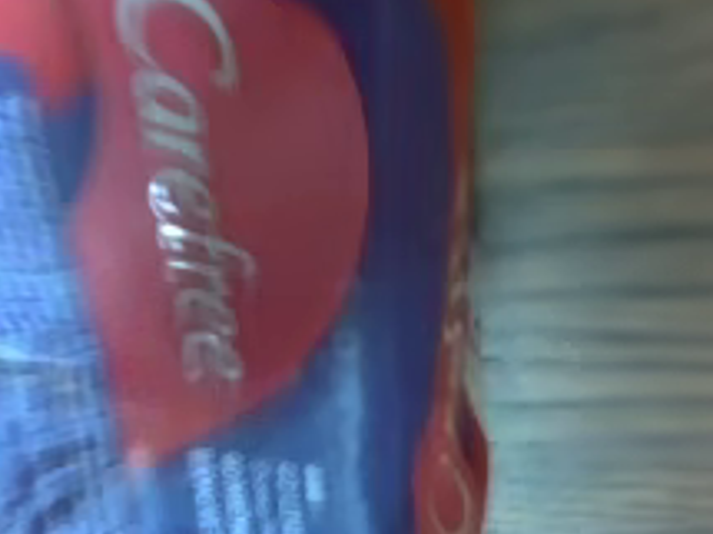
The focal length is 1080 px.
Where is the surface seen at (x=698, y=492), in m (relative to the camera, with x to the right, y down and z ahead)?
(0.050, 0.034, 0.178)

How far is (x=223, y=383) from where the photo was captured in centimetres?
10.3

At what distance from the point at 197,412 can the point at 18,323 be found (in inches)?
0.77

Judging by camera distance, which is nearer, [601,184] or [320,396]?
[320,396]

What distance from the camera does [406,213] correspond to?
0.315ft

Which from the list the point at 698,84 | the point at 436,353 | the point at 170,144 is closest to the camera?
the point at 170,144

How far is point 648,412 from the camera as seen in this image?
17.0 centimetres

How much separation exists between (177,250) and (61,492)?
3.4 centimetres

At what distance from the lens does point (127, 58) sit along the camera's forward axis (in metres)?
0.085

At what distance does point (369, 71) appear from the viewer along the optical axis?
0.285 ft

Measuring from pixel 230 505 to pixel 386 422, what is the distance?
19 millimetres

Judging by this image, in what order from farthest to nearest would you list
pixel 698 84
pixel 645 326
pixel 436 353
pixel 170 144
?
1. pixel 645 326
2. pixel 698 84
3. pixel 436 353
4. pixel 170 144

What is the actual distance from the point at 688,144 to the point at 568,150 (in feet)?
0.047

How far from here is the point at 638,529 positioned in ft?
0.602

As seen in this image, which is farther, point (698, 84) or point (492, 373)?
point (492, 373)

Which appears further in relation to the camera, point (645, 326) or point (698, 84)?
point (645, 326)

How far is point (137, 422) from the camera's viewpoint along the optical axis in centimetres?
10.6

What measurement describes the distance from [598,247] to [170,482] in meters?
0.073

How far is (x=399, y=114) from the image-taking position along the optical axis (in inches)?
3.56

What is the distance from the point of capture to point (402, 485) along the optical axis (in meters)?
0.112

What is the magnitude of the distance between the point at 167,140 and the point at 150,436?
33 mm

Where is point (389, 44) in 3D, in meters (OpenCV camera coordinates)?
(0.002, -0.018, 0.087)

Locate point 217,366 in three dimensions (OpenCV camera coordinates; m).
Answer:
(-0.013, 0.009, 0.102)
